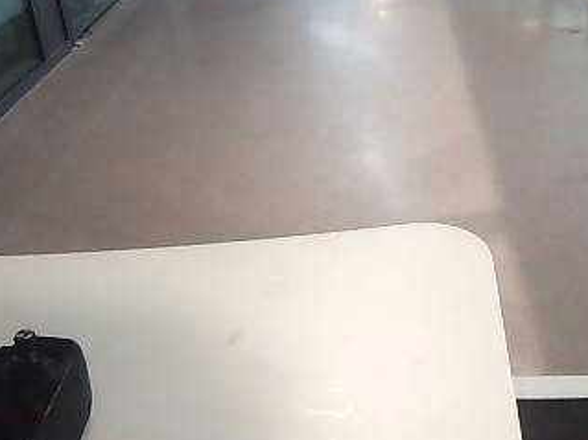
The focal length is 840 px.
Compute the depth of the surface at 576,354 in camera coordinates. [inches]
59.9

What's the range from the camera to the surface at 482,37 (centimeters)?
330.8

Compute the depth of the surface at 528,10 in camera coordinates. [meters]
3.568

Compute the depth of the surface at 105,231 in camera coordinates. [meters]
2.170

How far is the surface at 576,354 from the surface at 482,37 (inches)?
80.9

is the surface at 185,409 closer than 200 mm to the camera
No

